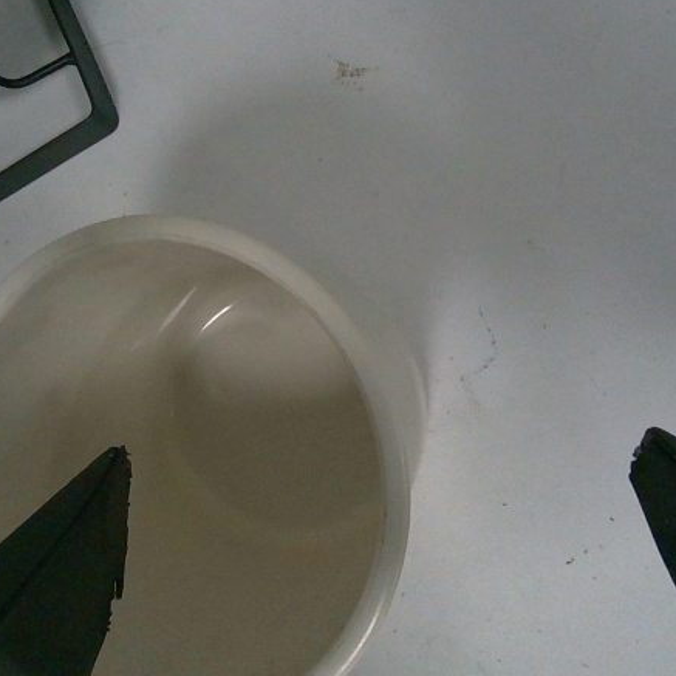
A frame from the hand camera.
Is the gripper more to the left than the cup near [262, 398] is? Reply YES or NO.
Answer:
NO
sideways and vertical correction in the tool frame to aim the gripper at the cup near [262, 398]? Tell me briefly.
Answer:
Move the gripper 2.2 centimetres left and 5.0 centimetres down.
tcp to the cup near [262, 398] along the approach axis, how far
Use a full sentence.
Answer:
The along-axis distance from the fingertips to the cup near [262, 398] works out to 7.7 centimetres.
